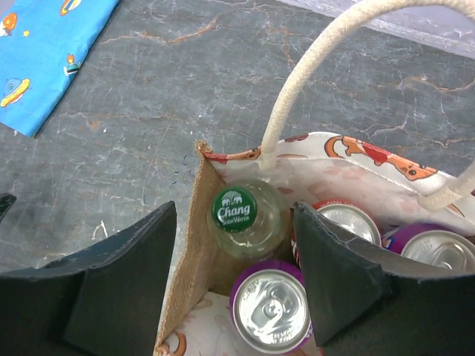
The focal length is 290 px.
Q1. How far across, left or right, is the canvas bag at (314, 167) from the jaws?
A1. 6.0 centimetres to the right

Q2. Say how far the tool tip is from the bottle.
A2. 1.5 centimetres

Q3. What's the distance from the claw tips to the purple can at (268, 300)?
A3. 8.5 centimetres

Q4. 4.2 centimetres forward along the gripper axis — would that still leave it short of the canvas bag? Return a boolean.
A4. true

Q5. gripper has to go left to reach the silver can at (442, 248)? Return a boolean.
A5. false

